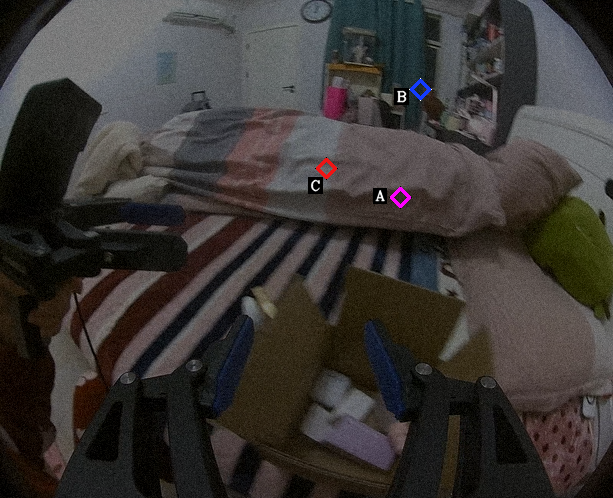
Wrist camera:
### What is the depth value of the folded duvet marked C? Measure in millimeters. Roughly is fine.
556 mm

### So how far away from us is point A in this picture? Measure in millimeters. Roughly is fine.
493 mm

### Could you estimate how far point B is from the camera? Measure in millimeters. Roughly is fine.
1891 mm

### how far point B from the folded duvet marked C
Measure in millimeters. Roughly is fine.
2496 mm

